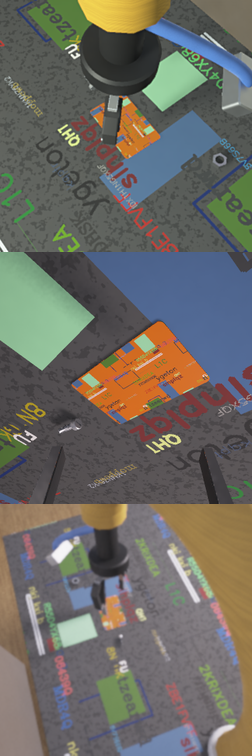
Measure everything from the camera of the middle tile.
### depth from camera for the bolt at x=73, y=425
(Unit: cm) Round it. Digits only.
20

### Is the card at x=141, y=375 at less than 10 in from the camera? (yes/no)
yes

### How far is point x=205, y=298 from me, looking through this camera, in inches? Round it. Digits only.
5

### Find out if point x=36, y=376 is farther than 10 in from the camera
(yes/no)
no

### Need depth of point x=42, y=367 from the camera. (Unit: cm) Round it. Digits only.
18

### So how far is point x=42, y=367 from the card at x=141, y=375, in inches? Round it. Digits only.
3

